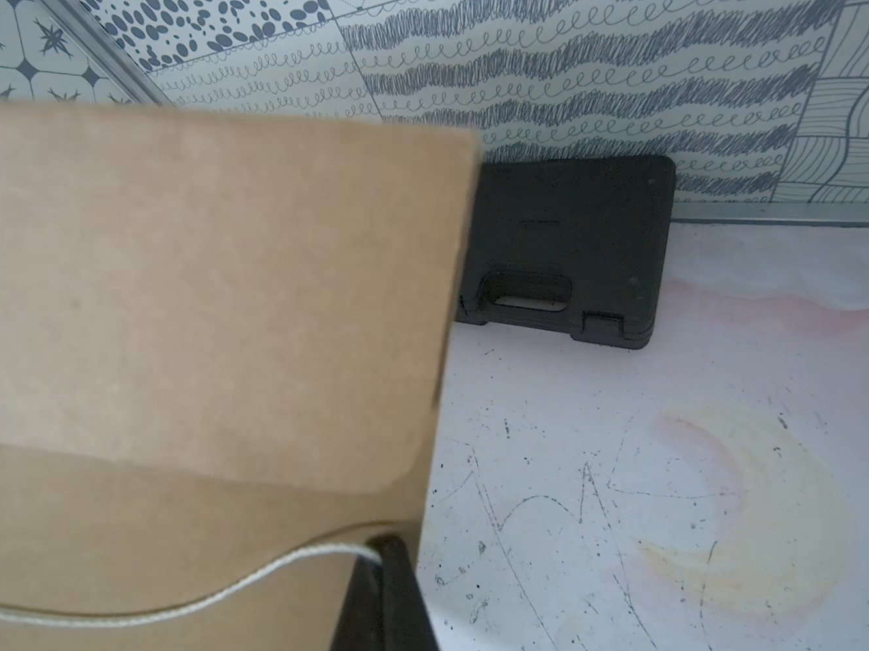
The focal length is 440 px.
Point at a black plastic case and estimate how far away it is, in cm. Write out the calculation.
Location: (570, 222)
Endpoints: (553, 330), (579, 161)
Size in pixels = sqrt((579 - 553)**2 + (330 - 161)**2) = 171 px
Actual size ~ 18.3 cm
Distance from the camera = focal length * actual size / size in pixels = 440 * 18.3 / 171 = 47.1 cm
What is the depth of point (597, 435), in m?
0.42
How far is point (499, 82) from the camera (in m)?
0.46
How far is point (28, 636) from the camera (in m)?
0.12
